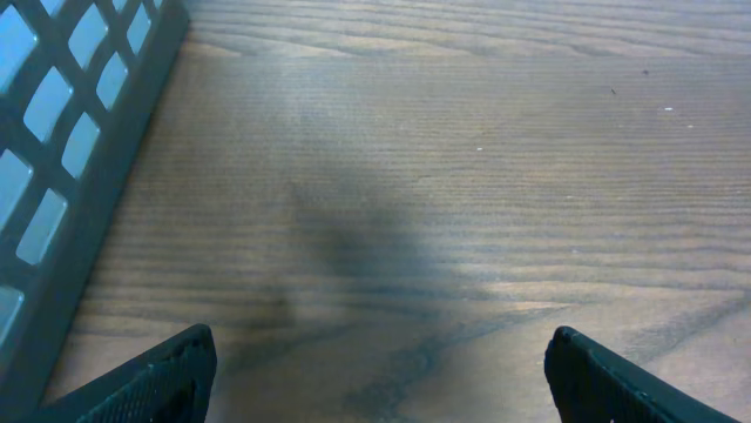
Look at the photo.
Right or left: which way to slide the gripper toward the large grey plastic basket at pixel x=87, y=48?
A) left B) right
A)

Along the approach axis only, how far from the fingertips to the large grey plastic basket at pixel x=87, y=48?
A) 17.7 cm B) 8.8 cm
B)

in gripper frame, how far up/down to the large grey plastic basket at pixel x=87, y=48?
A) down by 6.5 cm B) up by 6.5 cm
B)

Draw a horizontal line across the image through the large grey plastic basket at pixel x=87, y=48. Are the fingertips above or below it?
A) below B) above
A)

